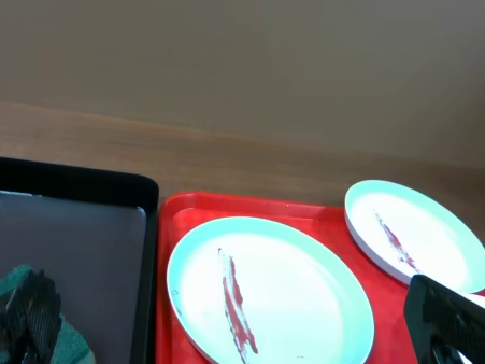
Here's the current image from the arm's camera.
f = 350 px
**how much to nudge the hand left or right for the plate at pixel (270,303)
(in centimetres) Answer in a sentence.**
The left/right gap between the gripper fingers and the plate at pixel (270,303) measures 3.5 centimetres right.

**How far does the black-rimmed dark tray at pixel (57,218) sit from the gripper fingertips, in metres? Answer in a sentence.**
The gap between the jaw tips and the black-rimmed dark tray at pixel (57,218) is about 0.306 metres.

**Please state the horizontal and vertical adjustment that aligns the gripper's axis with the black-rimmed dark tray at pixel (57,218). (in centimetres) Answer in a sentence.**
The alignment correction needed for the black-rimmed dark tray at pixel (57,218) in the gripper frame is 17.4 centimetres left and 12.3 centimetres down.

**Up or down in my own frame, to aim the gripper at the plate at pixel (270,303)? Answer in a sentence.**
In the tool frame, pointing straight at the plate at pixel (270,303) requires the gripper to move down.

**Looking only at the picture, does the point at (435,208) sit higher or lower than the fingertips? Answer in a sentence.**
The point at (435,208) is higher in the picture.

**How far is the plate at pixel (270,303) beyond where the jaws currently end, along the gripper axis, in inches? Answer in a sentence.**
Only counting the approach direction, the plate at pixel (270,303) is forward of the fingertip plane by 6.3 inches.

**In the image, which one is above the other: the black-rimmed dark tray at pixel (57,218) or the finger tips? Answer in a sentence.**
In the image, the black-rimmed dark tray at pixel (57,218) is above the finger tips.

